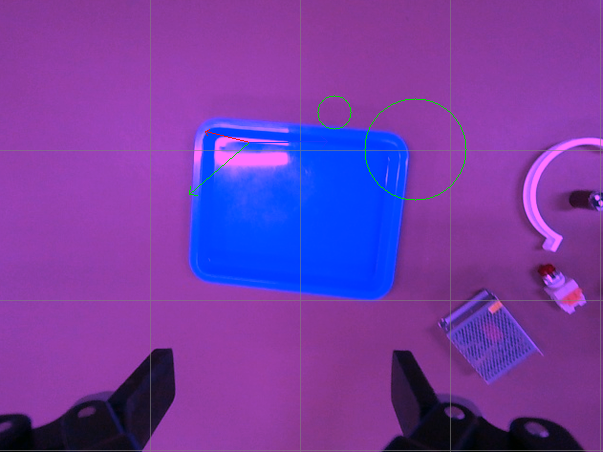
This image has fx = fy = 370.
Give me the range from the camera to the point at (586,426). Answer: 623 mm
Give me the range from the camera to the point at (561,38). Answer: 553 mm
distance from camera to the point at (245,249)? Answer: 629 mm
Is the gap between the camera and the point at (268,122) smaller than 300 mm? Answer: no
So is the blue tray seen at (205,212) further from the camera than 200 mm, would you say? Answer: yes
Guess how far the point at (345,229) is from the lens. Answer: 613 mm
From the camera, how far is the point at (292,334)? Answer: 642 mm
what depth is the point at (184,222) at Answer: 632 mm
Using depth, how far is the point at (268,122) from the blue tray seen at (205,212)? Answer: 180 mm
